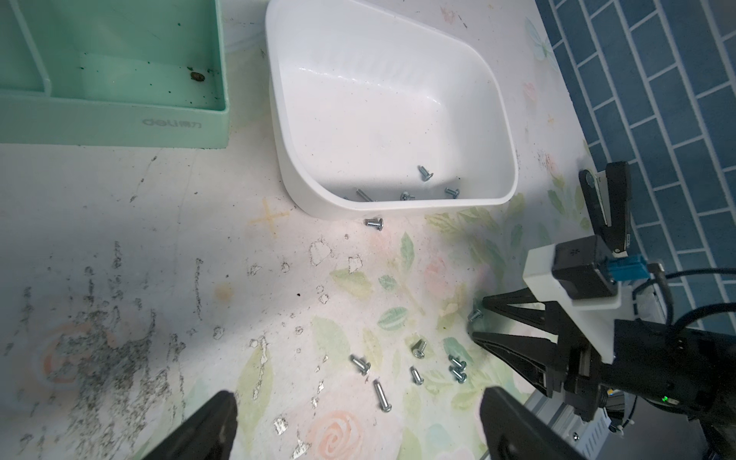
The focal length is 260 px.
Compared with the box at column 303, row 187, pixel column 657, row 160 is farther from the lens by thirty-five centimetres.
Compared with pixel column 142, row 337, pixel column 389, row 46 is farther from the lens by nine centimetres.
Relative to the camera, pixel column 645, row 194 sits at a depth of fifty-five centimetres.
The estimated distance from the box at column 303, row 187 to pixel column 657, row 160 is seventy-four centimetres.
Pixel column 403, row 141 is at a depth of twenty-nine centimetres.
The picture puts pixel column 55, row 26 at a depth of fifteen centimetres.
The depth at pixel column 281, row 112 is sixteen centimetres.
